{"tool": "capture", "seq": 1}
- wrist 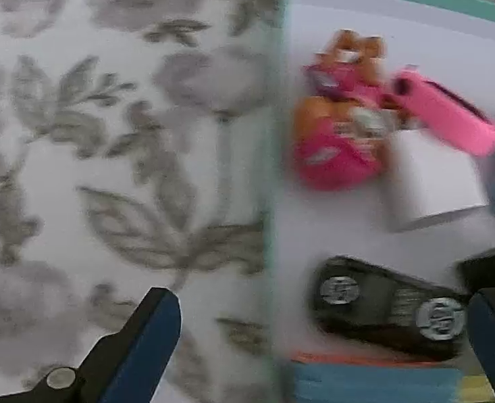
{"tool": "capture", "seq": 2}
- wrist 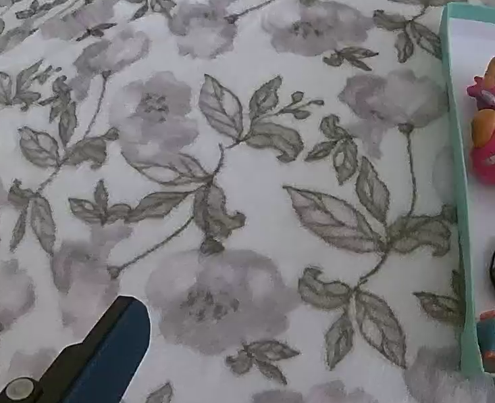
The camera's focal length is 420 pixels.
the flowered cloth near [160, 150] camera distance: 26.2 centimetres.
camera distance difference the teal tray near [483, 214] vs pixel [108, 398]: 11.9 centimetres.
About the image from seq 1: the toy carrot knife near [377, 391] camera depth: 13.6 centimetres.
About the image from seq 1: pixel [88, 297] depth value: 18.3 centimetres.
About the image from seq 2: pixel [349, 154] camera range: 23.9 centimetres.
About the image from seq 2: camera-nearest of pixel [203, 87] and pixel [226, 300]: Pixel [226, 300].
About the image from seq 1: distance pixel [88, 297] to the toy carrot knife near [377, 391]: 13.3 centimetres.
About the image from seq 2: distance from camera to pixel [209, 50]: 28.9 centimetres.
